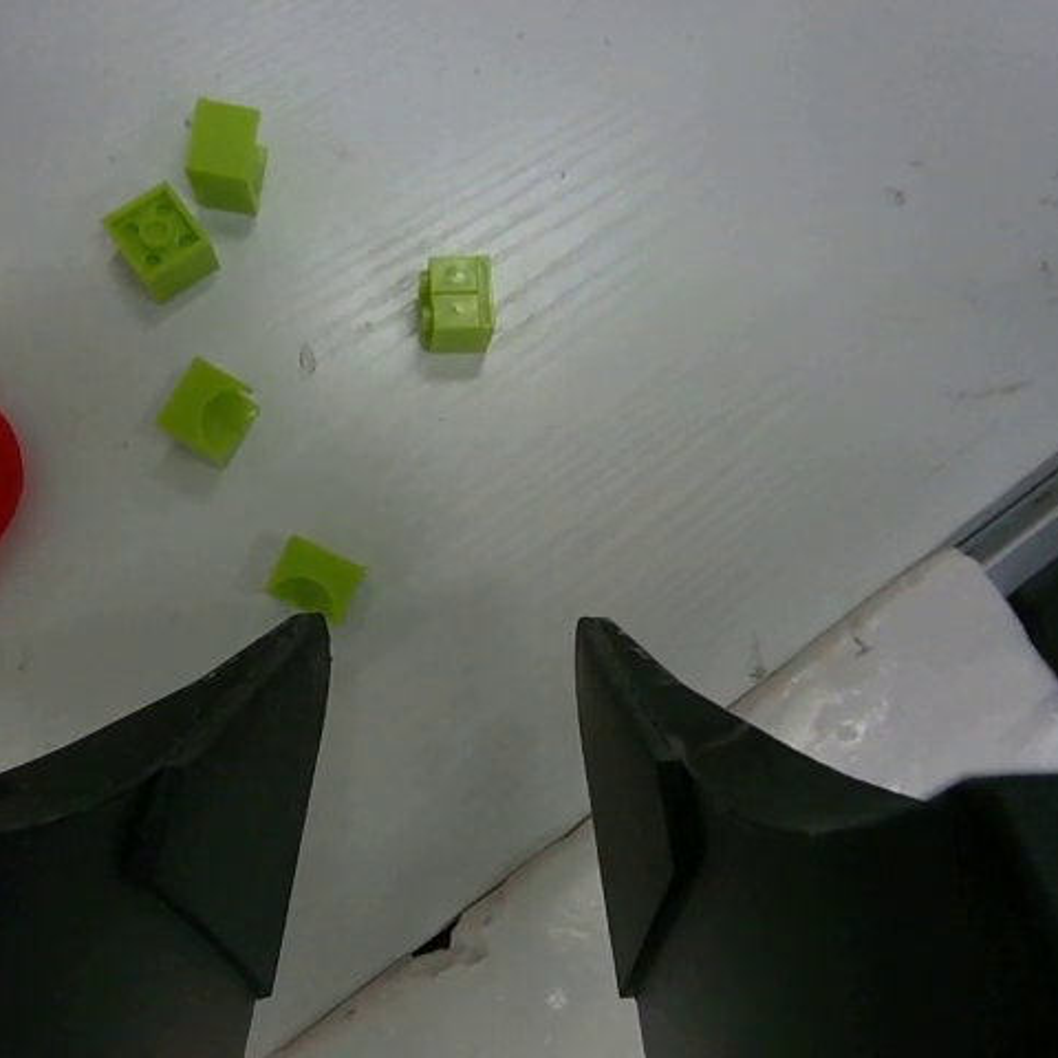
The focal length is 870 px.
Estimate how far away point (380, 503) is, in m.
0.187
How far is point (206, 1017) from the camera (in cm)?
8.8
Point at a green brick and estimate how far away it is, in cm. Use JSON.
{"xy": [155, 232], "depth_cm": 17.6}
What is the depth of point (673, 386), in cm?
19.9
